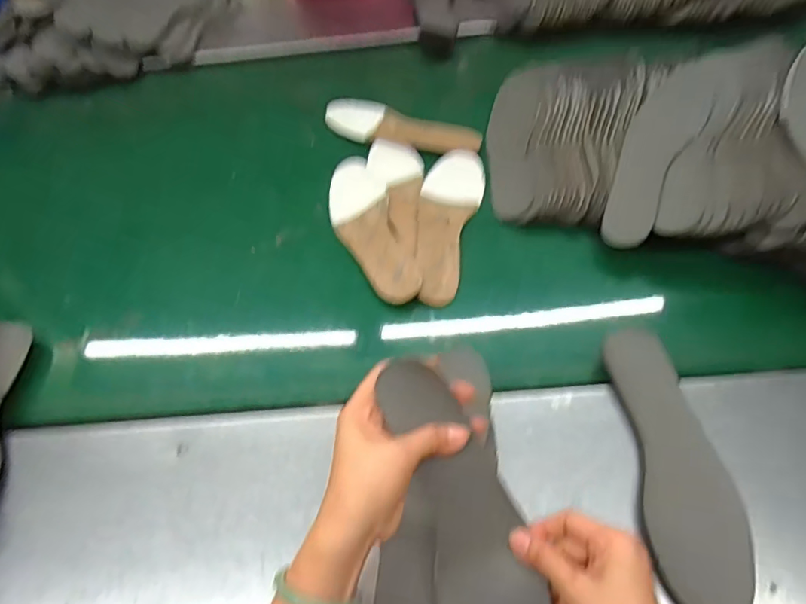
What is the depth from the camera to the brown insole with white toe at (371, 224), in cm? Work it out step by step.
Edge pixels: (341, 162), (401, 305)
Physical size across the view: about 20.4 cm
Size in the image = sqrt((401 - 341)^2 + (305 - 162)^2) = 155 px
Focal length: about 530 px
Depth = focal length * physical size / size in the image = 530 * 20.4 / 155 = 69.8 cm
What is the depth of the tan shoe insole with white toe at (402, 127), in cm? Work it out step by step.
Edge pixels: (325, 115), (482, 141)
Physical size across the view: about 24.7 cm
Size in the image = sqrt((482 - 325)^2 + (141 - 115)^2) = 159 px
Depth = focal length * physical size / size in the image = 530 * 24.7 / 159 = 82.3 cm
